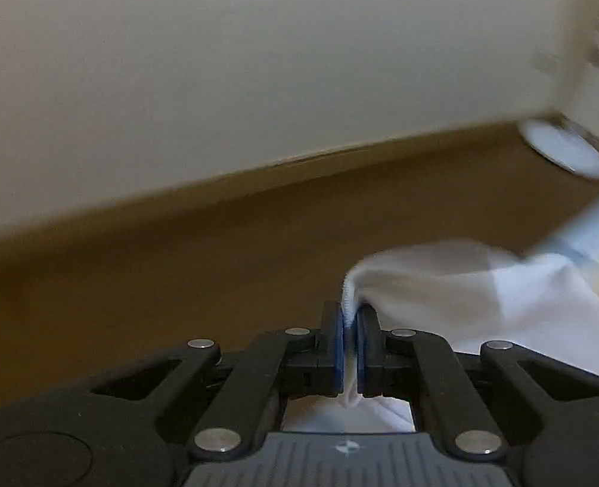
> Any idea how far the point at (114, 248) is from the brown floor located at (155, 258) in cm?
12.2cm
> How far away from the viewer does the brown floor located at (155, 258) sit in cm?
109.9cm
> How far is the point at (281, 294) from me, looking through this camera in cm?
105.5cm
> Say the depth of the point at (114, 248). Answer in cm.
110.9cm
